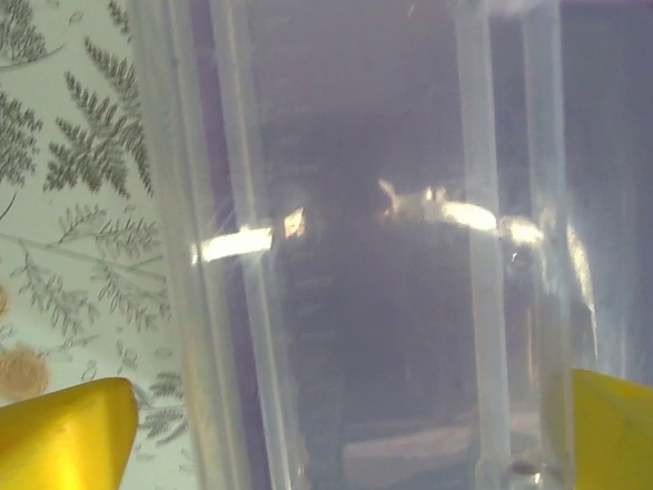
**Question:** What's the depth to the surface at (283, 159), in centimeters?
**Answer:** Roughly 19.6 cm from the viewpoint.

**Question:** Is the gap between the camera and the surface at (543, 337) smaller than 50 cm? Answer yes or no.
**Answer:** Yes.

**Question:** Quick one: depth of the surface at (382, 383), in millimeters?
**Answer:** It's roughly 204 mm from the lens.

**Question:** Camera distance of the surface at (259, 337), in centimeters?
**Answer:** It's 20.6 cm away.

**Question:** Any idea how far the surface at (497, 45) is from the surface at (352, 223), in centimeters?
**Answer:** 10.2 cm

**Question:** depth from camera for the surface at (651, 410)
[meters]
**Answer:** Roughly 0.071 m.

